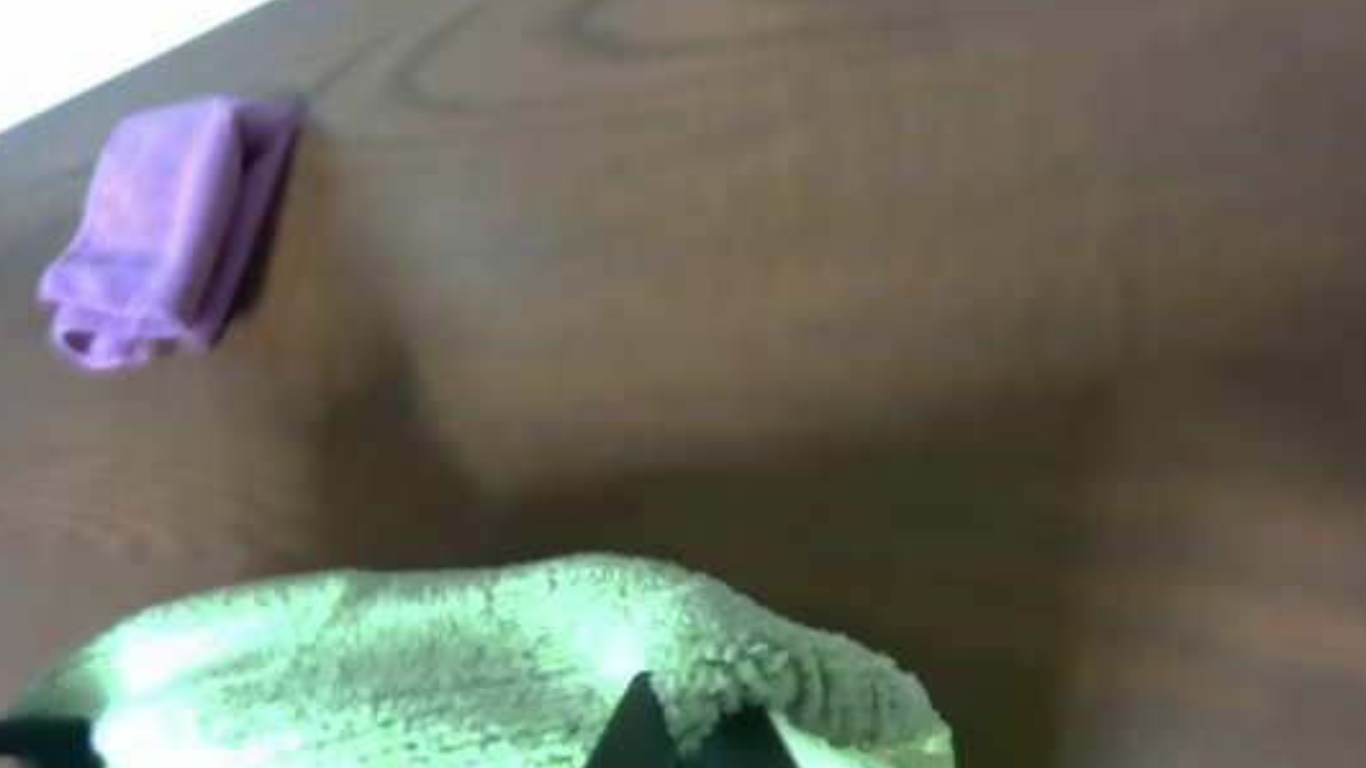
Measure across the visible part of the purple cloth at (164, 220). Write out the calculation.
Physical span ≈ 16.1 cm
Edges: (107, 369), (212, 99)
Span in pixels = √((212 − 107)² + (369 − 99)²) = 290 px
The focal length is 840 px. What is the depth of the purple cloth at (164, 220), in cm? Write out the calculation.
Distance from the camera = focal length × physical span / span in pixels = 840 × 16.1 / 290 = 46.6 cm
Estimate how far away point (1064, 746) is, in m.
0.200
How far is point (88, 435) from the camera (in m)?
0.510
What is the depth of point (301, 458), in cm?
38.8
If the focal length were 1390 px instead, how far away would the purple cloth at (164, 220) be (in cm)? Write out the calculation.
Distance from the camera = focal length × physical span / span in pixels = 1390 × 16.1 / 290 = 77.2 cm
